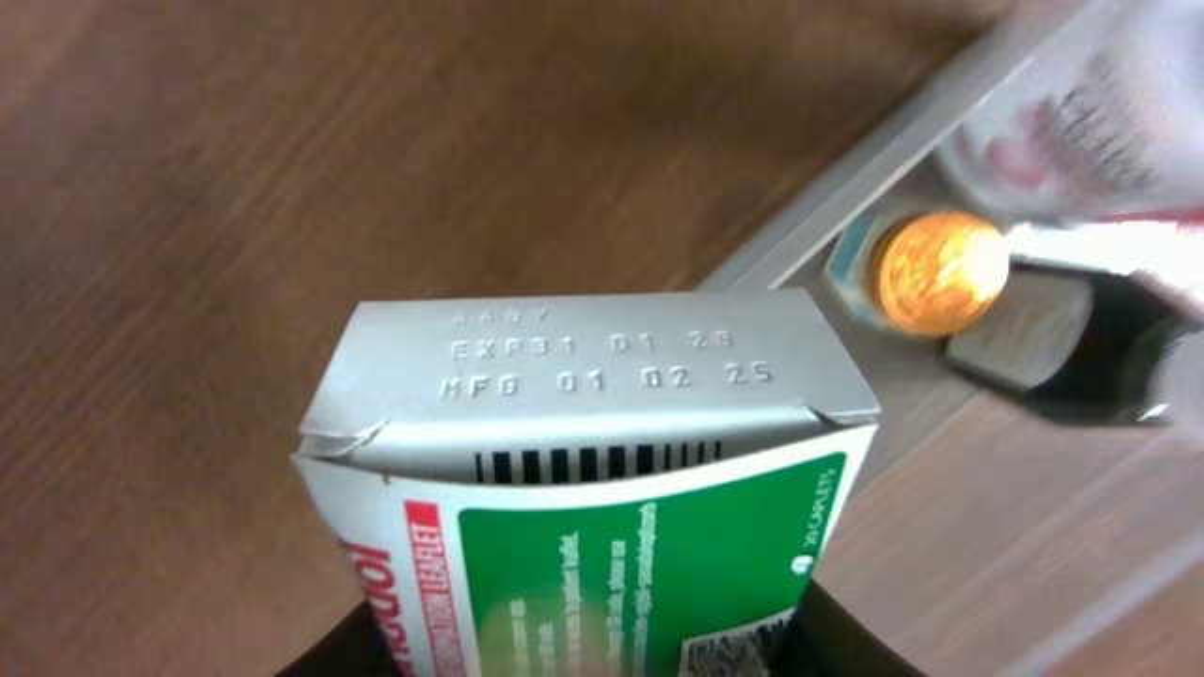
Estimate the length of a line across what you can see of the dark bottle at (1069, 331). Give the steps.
True size ≈ 4.5 cm
Endpoints: (1046, 419), (1086, 273)
Size in the image = √((1086 − 1046)² + (419 − 273)²) = 151 px
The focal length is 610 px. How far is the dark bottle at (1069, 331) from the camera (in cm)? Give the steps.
Depth = focal length × true size / size in the image = 610 × 4.5 / 151 = 18.2 cm
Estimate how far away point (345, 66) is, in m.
0.236
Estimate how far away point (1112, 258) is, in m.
0.243
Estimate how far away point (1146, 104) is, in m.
0.143
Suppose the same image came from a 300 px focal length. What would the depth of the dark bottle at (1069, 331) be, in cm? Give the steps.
Depth = focal length × true size / size in the image = 300 × 4.5 / 151 = 8.9 cm
